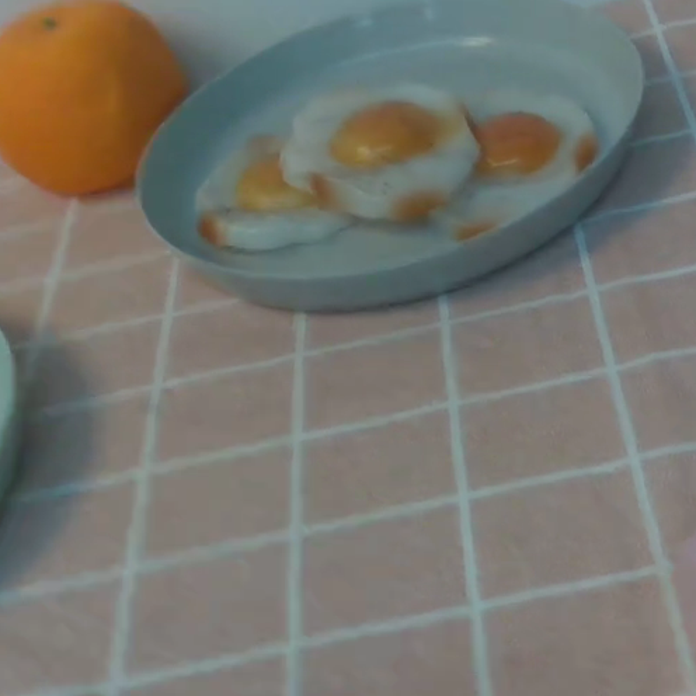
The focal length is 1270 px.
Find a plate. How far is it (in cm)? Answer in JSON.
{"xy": [472, 45], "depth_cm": 51.9}
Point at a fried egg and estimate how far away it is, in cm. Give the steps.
Position in the image: (378, 150)
Edges: (282, 153), (479, 153)
Span in the image = 479 - 282 = 197 px
Real span ≈ 7.3 cm
Depth = focal length · real span / span in the image = 1270 · 7.3 / 197 = 47.1 cm
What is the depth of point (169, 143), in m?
0.488
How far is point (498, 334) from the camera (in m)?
0.398
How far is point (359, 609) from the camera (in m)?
0.328
